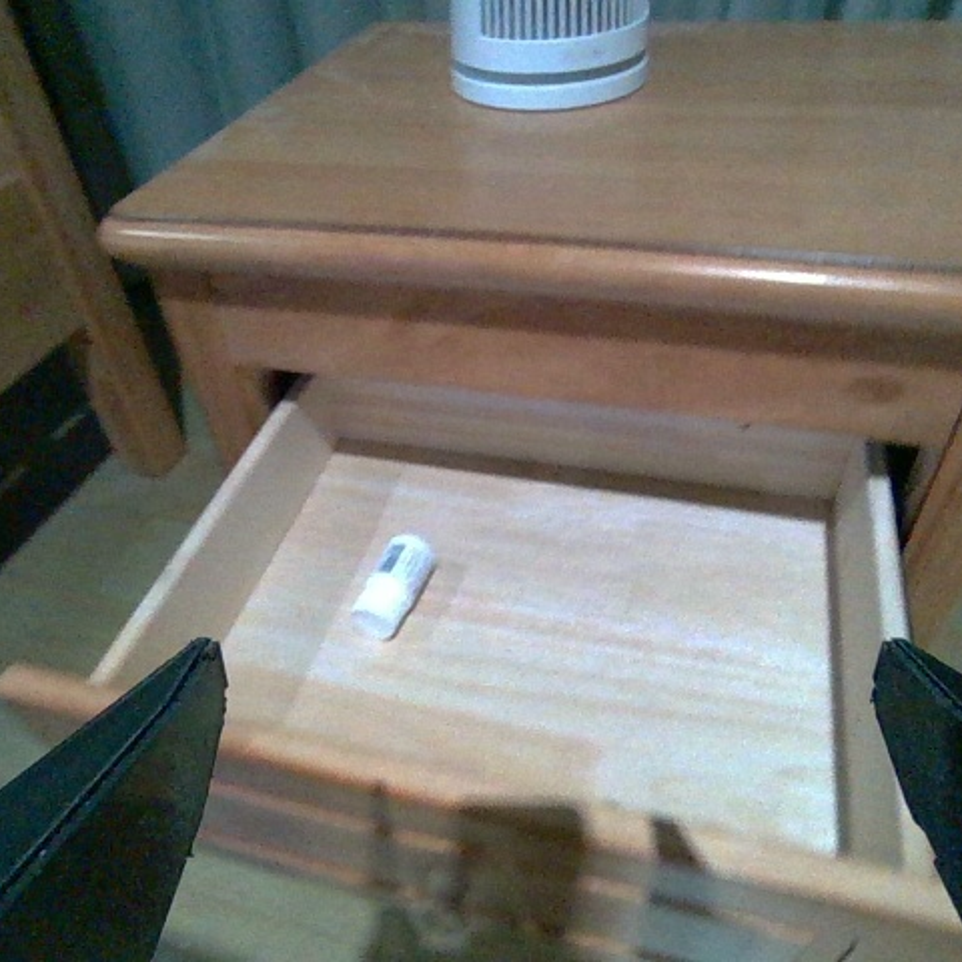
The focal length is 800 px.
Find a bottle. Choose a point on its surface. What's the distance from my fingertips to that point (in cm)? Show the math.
Where the fingertips would meet: at (542, 670), depth ≈ 10.0 cm
Bottle: at (393, 586), depth ≈ 44.5 cm
Ahead = object depth - fingertip depth = 44.5 - 10.0 = 34.5 cm
Right of the fingertips ≈ -5.6 cm
Down from the fingertips ≈ 3.1 cm
Distance = √(ahead² + right² + down²) = √(34.5² + (-5.6)² + 3.1²) = 35.1 cm
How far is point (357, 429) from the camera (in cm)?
54.9
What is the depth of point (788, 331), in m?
0.349
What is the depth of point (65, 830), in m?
0.068
